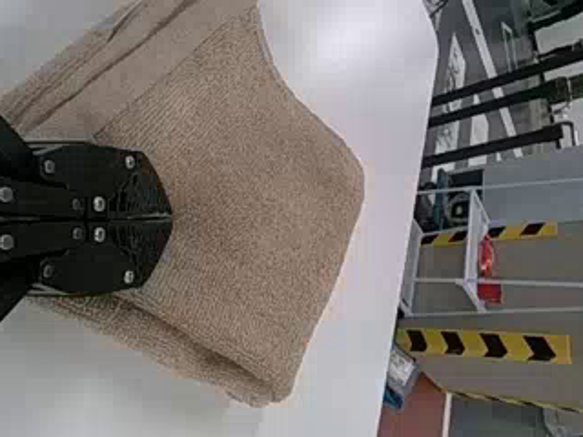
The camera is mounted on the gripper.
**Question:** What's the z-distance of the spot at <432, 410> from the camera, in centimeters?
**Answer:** ~237.2 centimeters

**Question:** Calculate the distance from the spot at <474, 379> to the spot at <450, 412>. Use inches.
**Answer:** ~25.2 inches

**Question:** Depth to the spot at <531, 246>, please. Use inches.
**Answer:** ~77.9 inches

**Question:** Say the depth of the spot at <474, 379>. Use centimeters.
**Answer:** ~213.2 centimeters

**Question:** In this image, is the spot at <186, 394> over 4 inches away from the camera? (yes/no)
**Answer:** Yes

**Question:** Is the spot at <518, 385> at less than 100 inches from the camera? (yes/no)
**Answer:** Yes

